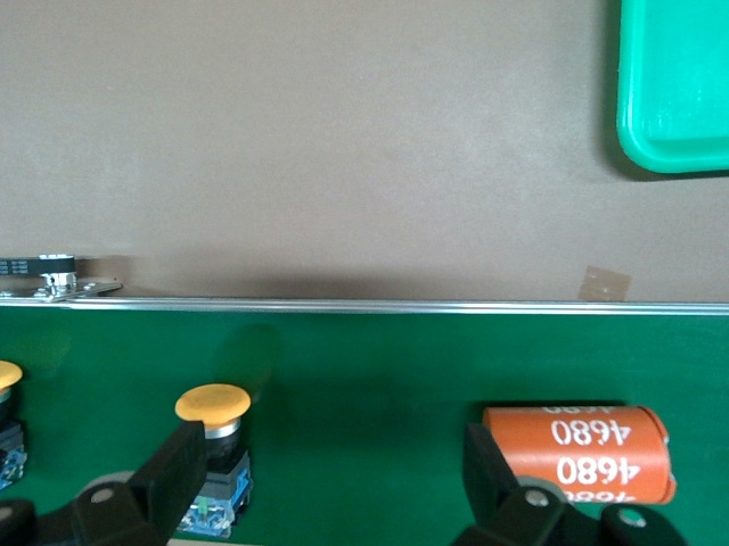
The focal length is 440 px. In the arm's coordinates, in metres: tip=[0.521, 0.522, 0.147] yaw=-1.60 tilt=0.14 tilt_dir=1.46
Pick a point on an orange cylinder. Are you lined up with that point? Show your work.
Orange cylinder: pixel (604, 454)
Going straight down, the gripper lands at: (366, 367)
Error right in the picture ~ 0.118 m
Error up in the picture ~ -0.032 m
Picture right, in the arm's axes = (cos(yaw), sin(yaw)) = (cos(-1.60), sin(-1.60)) = (-0.029, -1.000)
Picture up, in the arm's axes = (-sin(yaw), cos(yaw)) = (1.000, -0.029)
Move = error right * picture right + error up * picture up = 0.118 * (-0.029, -1.000) + (-0.032) * (1.000, -0.029) = (-0.035, -0.117) m
Target = tip + move = (0.521, 0.522) + (-0.035, -0.117) = (0.486, 0.405) m
Distance to move = sqrt((-0.035)**2 + (-0.117)**2) = 0.122 m
Lined up (within 0.02 m)? 0.122 >= 0.02, so no
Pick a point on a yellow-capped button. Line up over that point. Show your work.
Yellow-capped button: pixel (216, 404)
Going straight down, the gripper lands at: (366, 367)
Error right in the picture ~ -0.078 m
Error up in the picture ~ -0.016 m
Picture right, in the arm's axes = (cos(yaw), sin(yaw)) = (cos(-1.60), sin(-1.60)) = (-0.029, -1.000)
Picture up, in the arm's axes = (-sin(yaw), cos(yaw)) = (1.000, -0.029)
Move = error right * picture right + error up * picture up = -0.078 * (-0.029, -1.000) + (-0.016) * (1.000, -0.029) = (-0.014, 0.078) m
Target = tip + move = (0.521, 0.522) + (-0.014, 0.078) = (0.507, 0.600) m
Distance to move = sqrt((-0.014)**2 + 0.078**2) = 0.079 m
Already lined up (within 0.02 m)? 0.079 >= 0.02, so no
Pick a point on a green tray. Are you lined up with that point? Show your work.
Green tray: pixel (674, 40)
Going straight down, the gripper lands at: (366, 367)
Error right in the picture ~ 0.183 m
Error up in the picture ~ 0.189 m
Picture right, in the arm's axes = (cos(yaw), sin(yaw)) = (cos(-1.60), sin(-1.60)) = (-0.029, -1.000)
Picture up, in the arm's axes = (-sin(yaw), cos(yaw)) = (1.000, -0.029)
Move = error right * picture right + error up * picture up = 0.183 * (-0.029, -1.000) + 0.189 * (1.000, -0.029) = (0.184, -0.188) m
Target = tip + move = (0.521, 0.522) + (0.184, -0.188) = (0.705, 0.334) m
Distance to move = sqrt(0.184**2 + (-0.188)**2) = 0.263 m
Lined up (within 0.02 m)? 0.263 >= 0.02, so no
